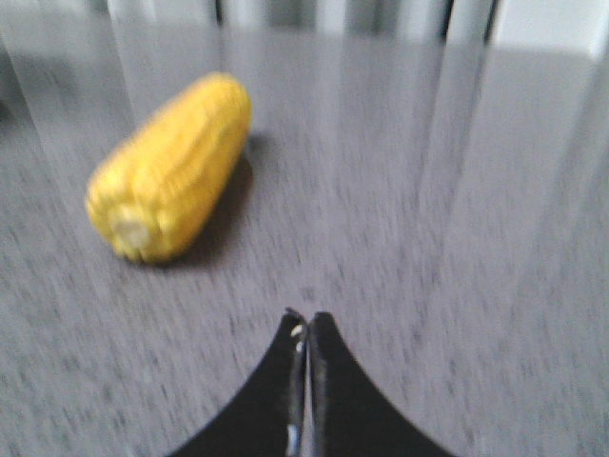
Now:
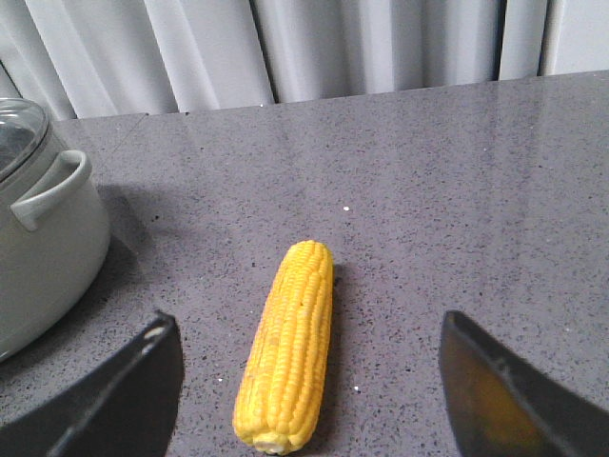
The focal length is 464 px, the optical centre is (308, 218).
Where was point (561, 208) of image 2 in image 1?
[498, 122]
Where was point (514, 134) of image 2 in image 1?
[457, 75]
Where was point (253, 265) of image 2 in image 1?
hidden
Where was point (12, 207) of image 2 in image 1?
out of view
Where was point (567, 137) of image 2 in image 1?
[507, 82]
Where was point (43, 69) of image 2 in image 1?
out of view
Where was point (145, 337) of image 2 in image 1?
on the gripper
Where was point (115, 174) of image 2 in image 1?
[17, 44]
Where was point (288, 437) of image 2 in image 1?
[158, 217]
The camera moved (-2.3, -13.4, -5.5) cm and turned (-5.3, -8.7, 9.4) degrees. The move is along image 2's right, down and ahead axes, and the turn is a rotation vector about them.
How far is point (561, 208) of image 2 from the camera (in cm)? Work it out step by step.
Same point in image 1: (498, 122)
Lens distortion: small
With the camera's turn undone = (498, 122) rotated by (5.3, 8.7, -9.4) degrees = (568, 27)
Disparity in y = 27 - 208 = -181 px
Pixels from centre = 27 - 218 = -191 px
Depth = (focal length × move down - pixels from centre × move ahead) / disparity = (464 × (-13.4) - (-191) × (-5.5)) / (-181) = (-6217.6 - 1050.5) / (-181) = -7268.1 / (-181) = 40.2 cm
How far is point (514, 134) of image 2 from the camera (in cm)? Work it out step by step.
Same point in image 1: (457, 75)
Lens distortion: small
With the camera's turn undone = (457, 75) rotated by (5.3, 8.7, -9.4) degrees = (514, -15)
Disparity in y = -15 - 134 = -149 px
Pixels from centre = -15 - 218 = -233 px
Depth = (focal length × move down - pixels from centre × move ahead) / disparity = (464 × (-13.4) - (-233) × (-5.5)) / (-149) = (-6217.6 - 1281.5) / (-149) = -7499.1 / (-149) = 50.3 cm
